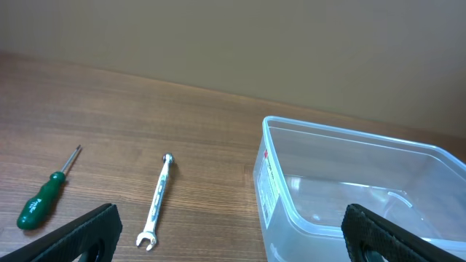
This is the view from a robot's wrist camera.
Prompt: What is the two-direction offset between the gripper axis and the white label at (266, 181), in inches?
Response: 1.5 to the right, then 4.0 down

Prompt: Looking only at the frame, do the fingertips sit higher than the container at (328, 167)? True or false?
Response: false

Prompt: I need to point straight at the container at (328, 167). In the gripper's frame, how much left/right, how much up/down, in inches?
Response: 6.0 to the right, then 5.8 down

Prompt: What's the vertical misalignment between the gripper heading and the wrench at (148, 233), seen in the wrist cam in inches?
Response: 5.2 down

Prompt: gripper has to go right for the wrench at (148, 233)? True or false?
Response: false

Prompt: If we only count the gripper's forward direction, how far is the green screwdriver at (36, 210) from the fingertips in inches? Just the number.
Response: 4.2

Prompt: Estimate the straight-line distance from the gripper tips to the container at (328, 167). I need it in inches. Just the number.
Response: 12.8

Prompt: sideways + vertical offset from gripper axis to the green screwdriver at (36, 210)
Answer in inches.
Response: 7.8 to the left, then 4.1 down

